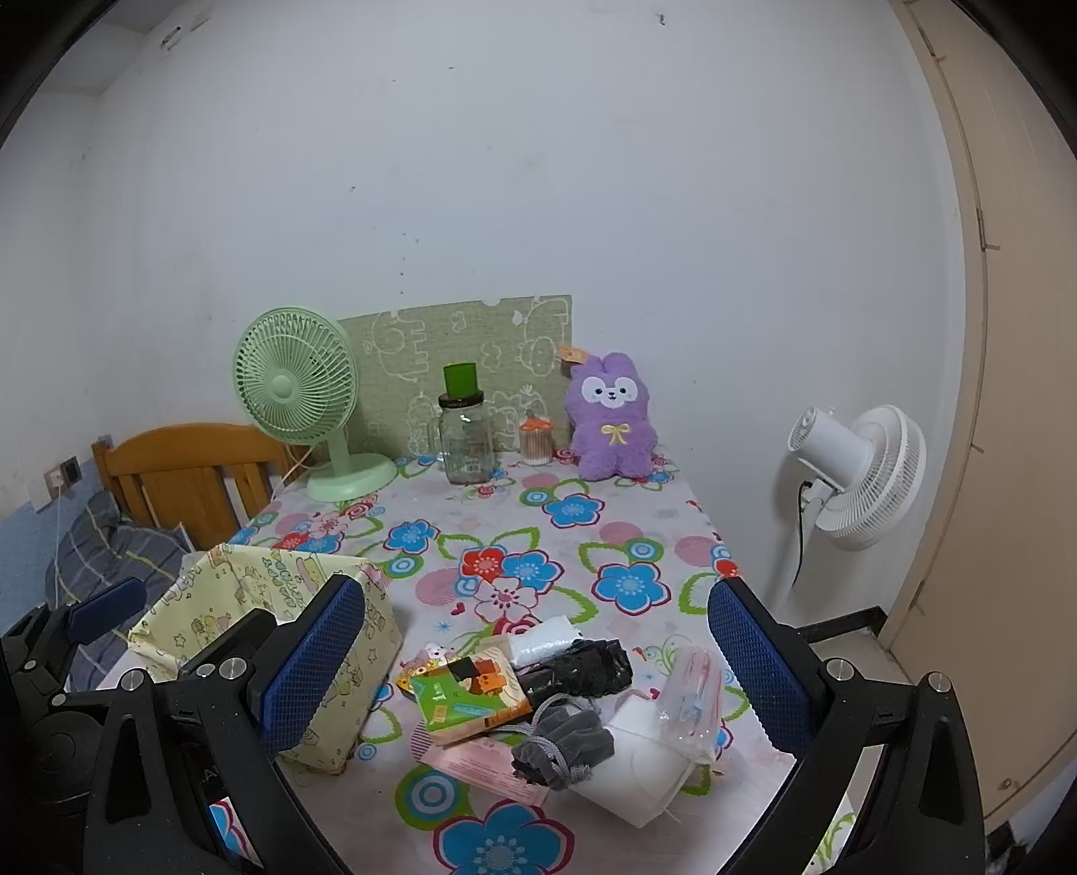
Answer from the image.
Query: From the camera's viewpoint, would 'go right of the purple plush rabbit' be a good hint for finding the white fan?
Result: yes
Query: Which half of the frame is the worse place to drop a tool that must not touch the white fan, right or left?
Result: right
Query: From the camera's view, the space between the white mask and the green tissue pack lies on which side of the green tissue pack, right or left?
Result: right
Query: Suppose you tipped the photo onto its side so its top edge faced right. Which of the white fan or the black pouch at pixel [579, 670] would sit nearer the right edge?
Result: the white fan
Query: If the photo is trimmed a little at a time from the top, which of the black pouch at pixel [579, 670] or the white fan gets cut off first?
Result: the white fan
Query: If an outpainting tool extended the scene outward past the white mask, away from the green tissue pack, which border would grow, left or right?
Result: right
